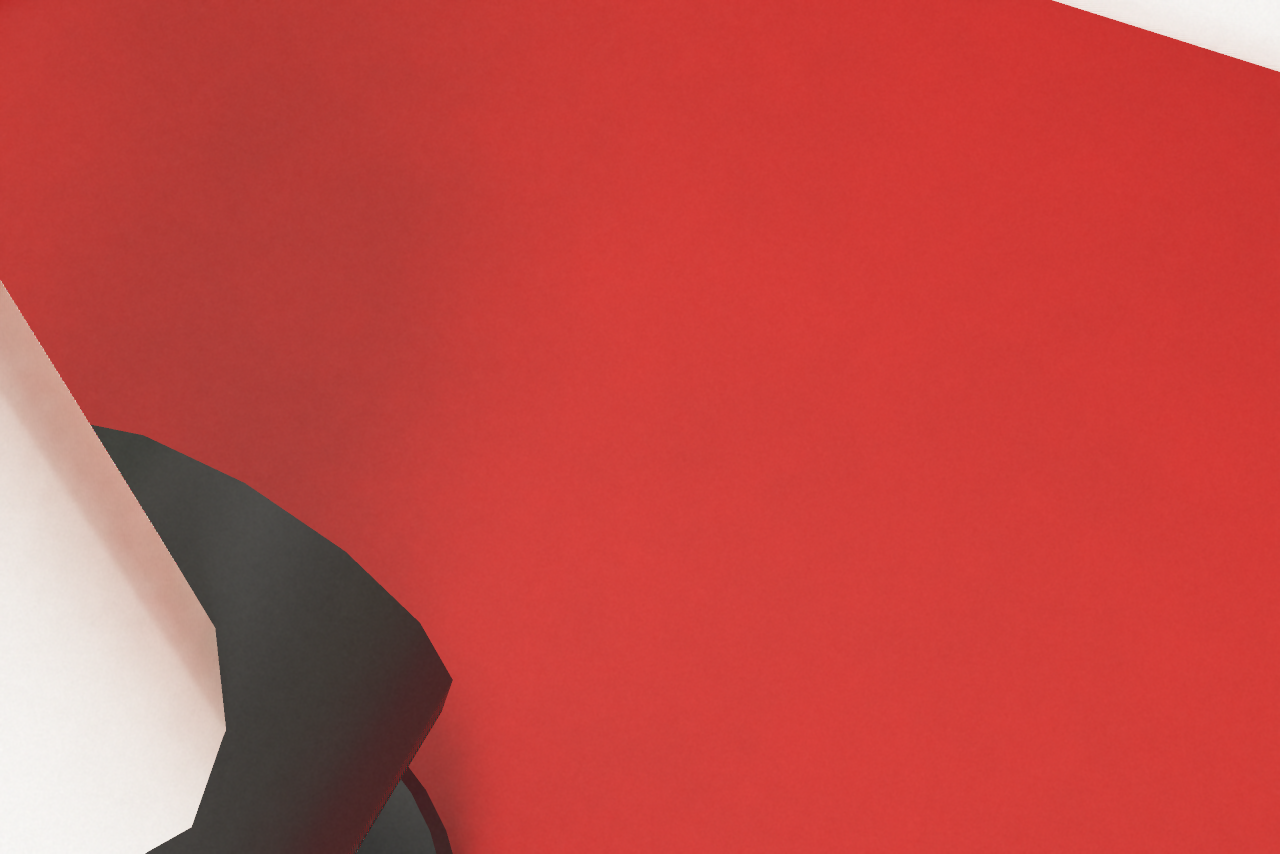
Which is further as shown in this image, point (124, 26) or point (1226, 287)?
point (124, 26)

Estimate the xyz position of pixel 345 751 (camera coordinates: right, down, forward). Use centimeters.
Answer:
(-5.9, 6.5, 40.9)

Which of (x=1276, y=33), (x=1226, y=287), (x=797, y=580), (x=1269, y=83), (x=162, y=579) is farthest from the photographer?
(x=1269, y=83)

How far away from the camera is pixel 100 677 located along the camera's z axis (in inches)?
13.43

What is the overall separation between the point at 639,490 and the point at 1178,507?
159 millimetres

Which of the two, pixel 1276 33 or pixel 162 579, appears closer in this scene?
pixel 1276 33

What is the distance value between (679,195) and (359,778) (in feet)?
0.972

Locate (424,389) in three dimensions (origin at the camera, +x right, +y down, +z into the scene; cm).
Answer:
(-6.6, -1.1, 62.8)

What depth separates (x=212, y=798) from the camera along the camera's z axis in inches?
15.25

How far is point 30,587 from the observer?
1.035 feet

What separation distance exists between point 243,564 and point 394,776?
0.061 metres

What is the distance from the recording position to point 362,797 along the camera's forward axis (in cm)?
42.0

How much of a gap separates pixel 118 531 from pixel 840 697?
0.918 feet

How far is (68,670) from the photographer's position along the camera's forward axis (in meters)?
0.331

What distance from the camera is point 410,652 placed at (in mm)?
421

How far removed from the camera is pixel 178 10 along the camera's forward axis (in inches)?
27.76

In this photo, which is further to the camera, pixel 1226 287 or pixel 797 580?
pixel 1226 287

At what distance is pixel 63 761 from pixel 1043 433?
0.356 metres

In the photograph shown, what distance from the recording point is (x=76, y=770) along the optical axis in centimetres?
34.8

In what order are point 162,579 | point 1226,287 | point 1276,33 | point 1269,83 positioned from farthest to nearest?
point 1269,83 → point 1226,287 → point 162,579 → point 1276,33

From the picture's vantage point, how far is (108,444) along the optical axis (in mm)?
414

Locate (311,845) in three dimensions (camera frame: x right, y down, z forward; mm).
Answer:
(-65, 83, 408)

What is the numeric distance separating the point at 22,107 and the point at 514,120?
0.164 metres
